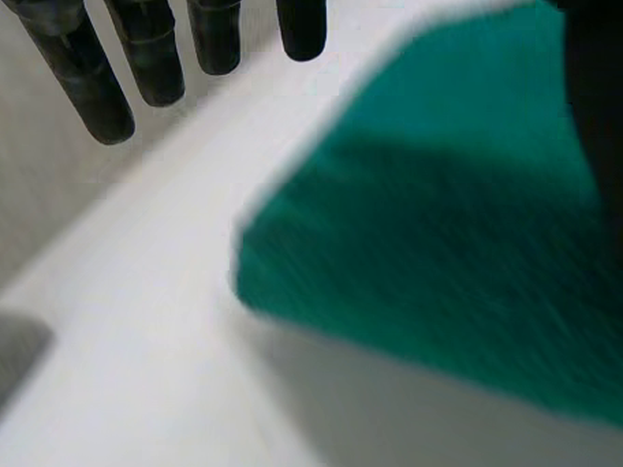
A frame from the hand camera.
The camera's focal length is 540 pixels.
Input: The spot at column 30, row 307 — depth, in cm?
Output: 47.7 cm.
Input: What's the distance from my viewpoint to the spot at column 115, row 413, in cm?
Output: 26.3 cm.
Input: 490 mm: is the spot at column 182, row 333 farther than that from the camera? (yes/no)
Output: No.
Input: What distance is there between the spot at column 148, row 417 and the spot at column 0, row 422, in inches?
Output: 6.0 in.
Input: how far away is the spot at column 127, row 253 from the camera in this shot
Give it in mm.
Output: 419 mm.
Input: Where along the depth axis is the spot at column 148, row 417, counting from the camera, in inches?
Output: 9.6 in.
